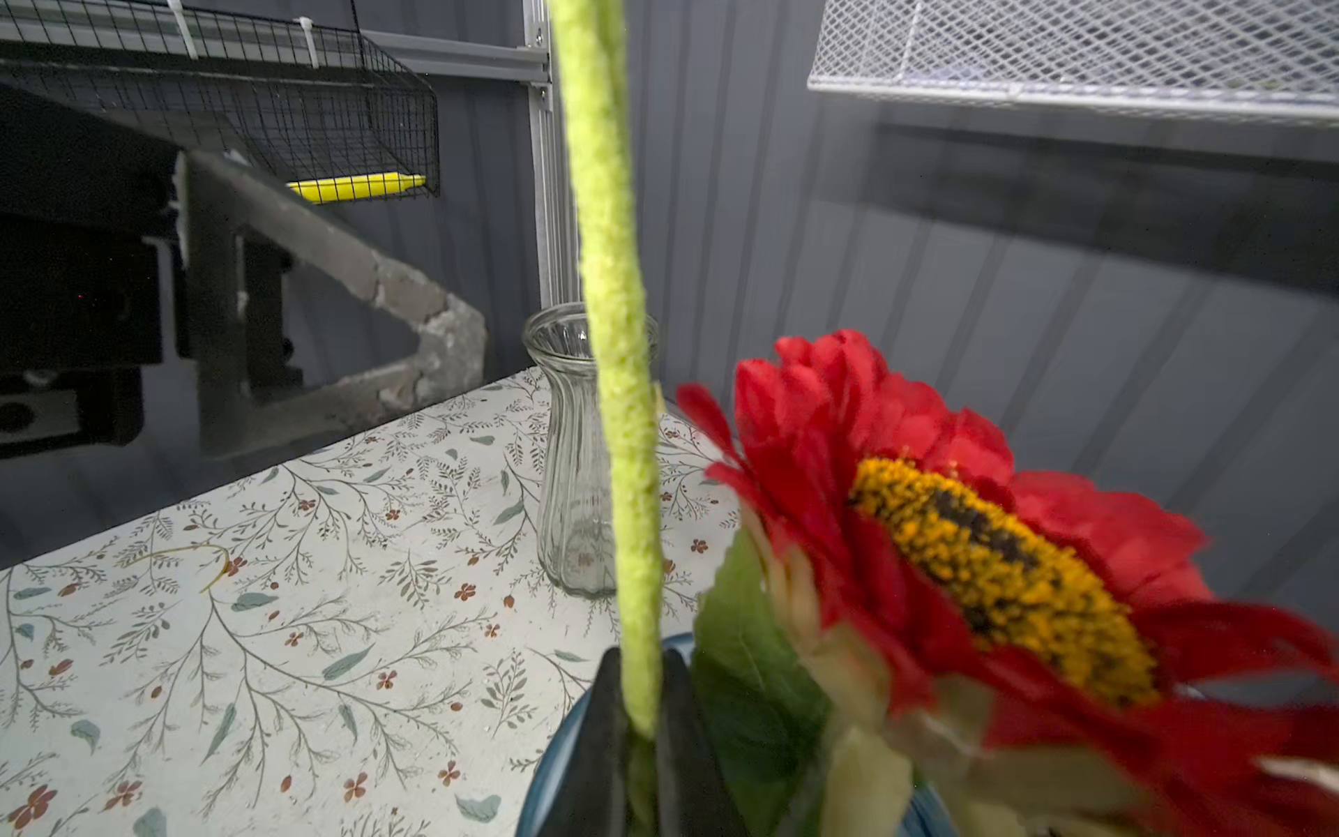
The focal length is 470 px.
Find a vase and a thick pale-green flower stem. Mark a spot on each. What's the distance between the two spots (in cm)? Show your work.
Vase: pixel (569, 437), depth ~ 33.6 cm
Thick pale-green flower stem: pixel (593, 126), depth ~ 4.6 cm
Gap across the image ~ 6.7 cm
Depth gap = 33.6 - 4.6 = 29.0 cm
Straight-line distance = sqrt(gap across the image**2 + depth gap**2) = sqrt(6.7**2 + 29.0**2) = 29.8 cm
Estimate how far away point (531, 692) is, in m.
0.335
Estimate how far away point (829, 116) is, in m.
0.423
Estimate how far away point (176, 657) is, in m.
0.344
